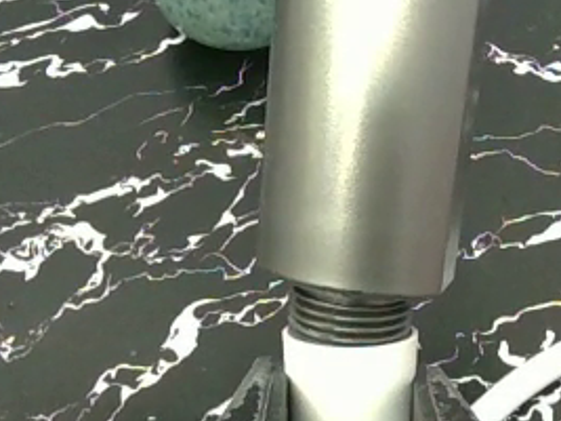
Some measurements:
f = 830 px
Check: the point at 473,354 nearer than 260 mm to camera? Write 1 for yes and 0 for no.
0
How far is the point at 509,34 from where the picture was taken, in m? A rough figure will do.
Roughly 0.51 m.
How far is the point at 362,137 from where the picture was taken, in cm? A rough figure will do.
Depth: 12 cm.
